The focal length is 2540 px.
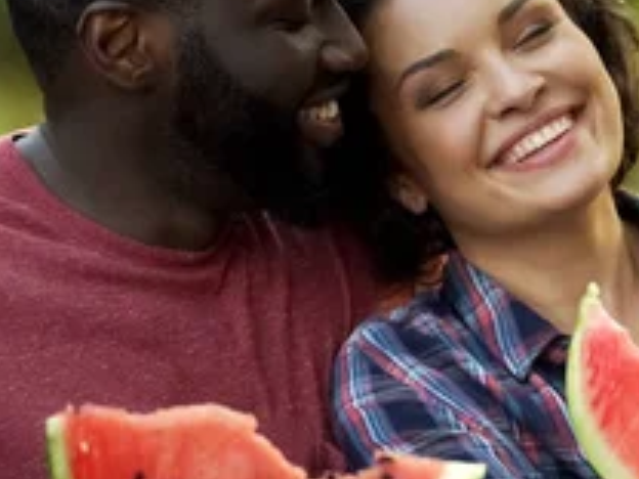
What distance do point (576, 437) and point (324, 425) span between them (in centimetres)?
37

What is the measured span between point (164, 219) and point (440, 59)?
17.8 inches

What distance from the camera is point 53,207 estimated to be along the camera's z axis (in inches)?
127

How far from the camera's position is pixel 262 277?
3.36 meters

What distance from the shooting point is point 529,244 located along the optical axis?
11.4 ft

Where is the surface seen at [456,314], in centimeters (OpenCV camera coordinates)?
(18, 10, 341)

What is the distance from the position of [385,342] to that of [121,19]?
21.0 inches

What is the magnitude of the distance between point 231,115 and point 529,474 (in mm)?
591

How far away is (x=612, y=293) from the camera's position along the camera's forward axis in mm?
3505

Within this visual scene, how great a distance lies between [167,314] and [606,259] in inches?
26.1

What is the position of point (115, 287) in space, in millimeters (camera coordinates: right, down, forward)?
(-253, 59, 3196)

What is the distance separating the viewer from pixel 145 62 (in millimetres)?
3193

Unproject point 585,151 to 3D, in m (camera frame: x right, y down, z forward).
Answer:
(0.35, -0.12, 3.38)

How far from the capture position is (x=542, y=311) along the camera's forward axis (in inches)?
135

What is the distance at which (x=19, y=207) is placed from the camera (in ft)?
10.6

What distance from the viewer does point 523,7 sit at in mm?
3448

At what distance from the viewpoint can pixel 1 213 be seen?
3.22m

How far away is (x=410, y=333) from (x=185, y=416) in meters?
0.56
